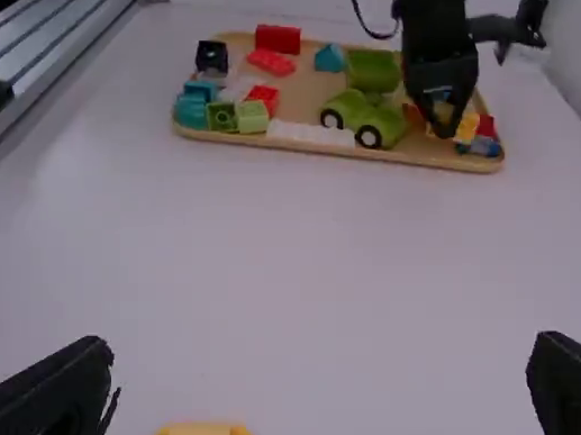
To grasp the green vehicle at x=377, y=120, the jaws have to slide right.
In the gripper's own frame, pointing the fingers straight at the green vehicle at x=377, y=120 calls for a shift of 6.0cm to the right and 6.1cm down.
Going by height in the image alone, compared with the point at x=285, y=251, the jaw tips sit lower.
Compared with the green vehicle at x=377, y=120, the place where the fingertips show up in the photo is lower.
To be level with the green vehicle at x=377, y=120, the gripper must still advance 40.1cm.
